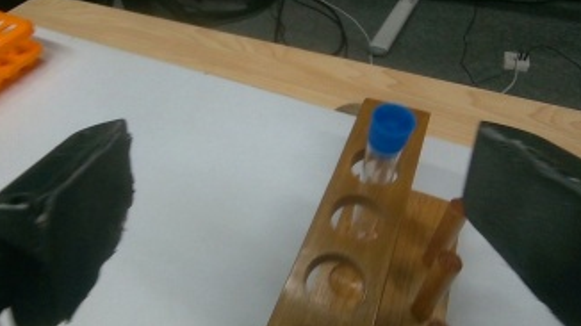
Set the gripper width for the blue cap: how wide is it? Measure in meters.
Roughly 0.016 m.
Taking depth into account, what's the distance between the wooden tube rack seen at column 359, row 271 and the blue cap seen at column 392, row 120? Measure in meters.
Roughly 0.060 m.
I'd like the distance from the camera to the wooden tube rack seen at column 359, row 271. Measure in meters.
Roughly 0.148 m.
